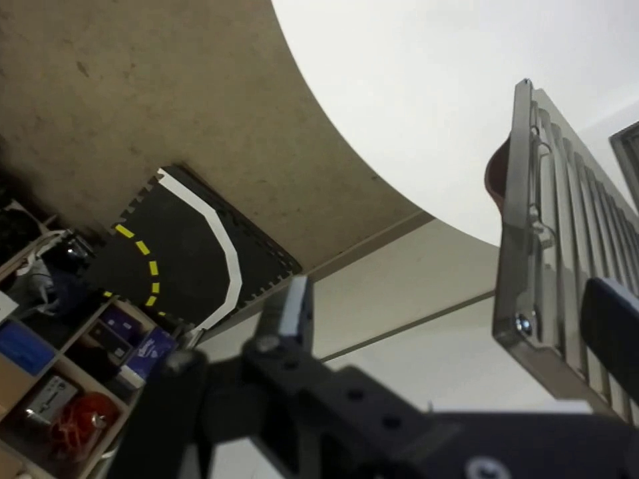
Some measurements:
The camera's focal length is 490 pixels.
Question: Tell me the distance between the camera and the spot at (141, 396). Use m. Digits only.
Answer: 0.10

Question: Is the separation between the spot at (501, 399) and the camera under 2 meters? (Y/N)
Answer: Y

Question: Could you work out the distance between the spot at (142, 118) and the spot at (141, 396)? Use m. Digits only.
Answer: 1.90

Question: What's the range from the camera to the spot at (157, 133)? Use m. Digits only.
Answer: 1.85

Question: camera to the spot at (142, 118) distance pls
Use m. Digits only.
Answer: 1.84

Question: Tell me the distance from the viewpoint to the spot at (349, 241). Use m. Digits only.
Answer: 1.81

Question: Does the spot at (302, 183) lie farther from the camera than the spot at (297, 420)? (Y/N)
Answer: Y

